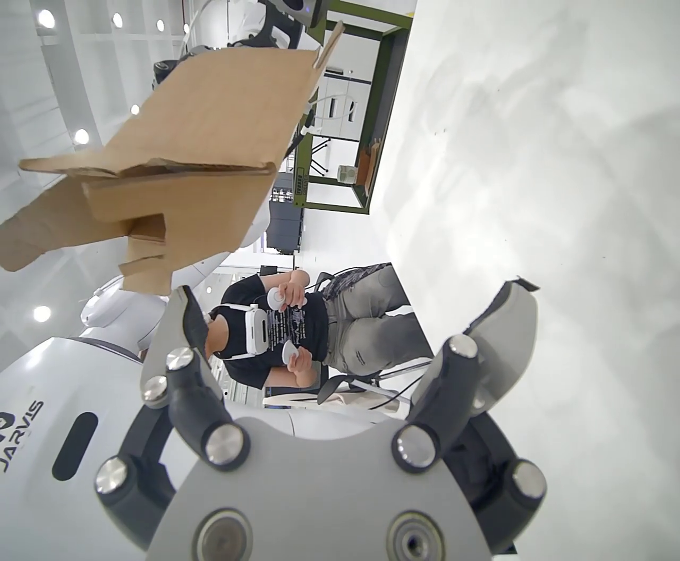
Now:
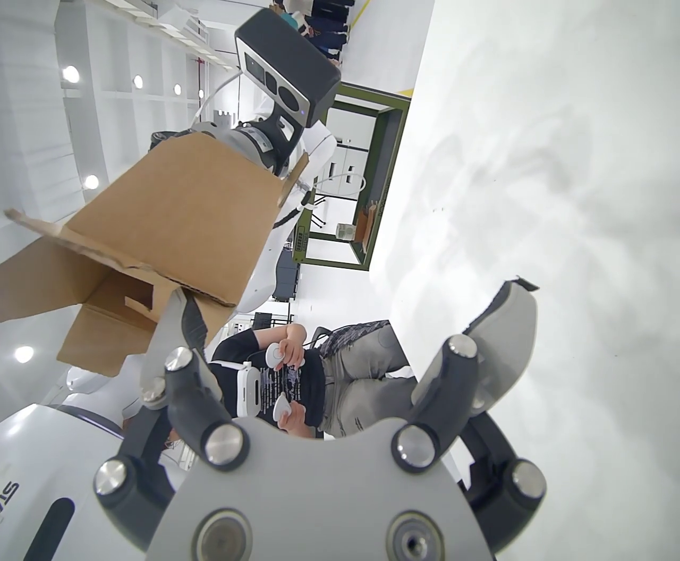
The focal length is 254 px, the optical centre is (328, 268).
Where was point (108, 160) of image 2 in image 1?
[95, 111]
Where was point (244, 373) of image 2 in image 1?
[251, 314]
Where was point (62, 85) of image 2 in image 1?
[39, 32]
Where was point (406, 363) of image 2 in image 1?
[405, 301]
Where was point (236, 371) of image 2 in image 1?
[243, 312]
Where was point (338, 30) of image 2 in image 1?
out of view
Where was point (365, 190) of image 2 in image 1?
[368, 127]
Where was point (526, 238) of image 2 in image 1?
[522, 152]
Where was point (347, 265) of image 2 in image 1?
[349, 209]
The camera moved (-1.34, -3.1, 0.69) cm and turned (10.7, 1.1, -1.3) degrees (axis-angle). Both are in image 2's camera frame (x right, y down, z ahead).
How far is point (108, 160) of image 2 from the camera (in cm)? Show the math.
Match in image 1: (95, 111)
Lens distortion: too large to triangulate
Estimated depth ≈ 402.8 cm
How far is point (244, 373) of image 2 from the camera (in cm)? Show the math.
Match in image 1: (251, 314)
Lens distortion: small
Corrected for the turn = (251, 314) rotated by (-10.7, -1.1, 1.3) degrees = (240, 364)
Shift in y = 364 - 373 = -9 px, too small to triangulate
Estimated depth ≈ 75.9 cm
